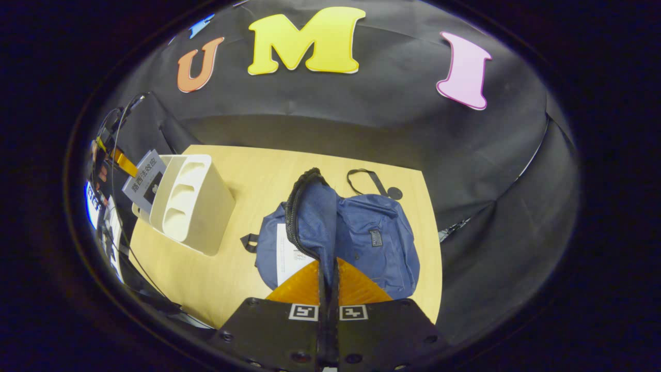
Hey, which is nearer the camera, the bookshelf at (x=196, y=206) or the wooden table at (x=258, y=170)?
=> The bookshelf is nearer the lens.
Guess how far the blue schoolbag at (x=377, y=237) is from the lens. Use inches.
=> Somewhere near 16.1 in.
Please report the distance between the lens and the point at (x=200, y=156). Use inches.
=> Depth: 13.1 in.
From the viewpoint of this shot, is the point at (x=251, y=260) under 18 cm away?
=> No
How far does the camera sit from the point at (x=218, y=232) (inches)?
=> Roughly 15.2 in from the viewpoint.
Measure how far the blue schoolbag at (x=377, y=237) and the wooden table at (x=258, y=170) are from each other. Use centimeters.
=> Around 48.7 cm.
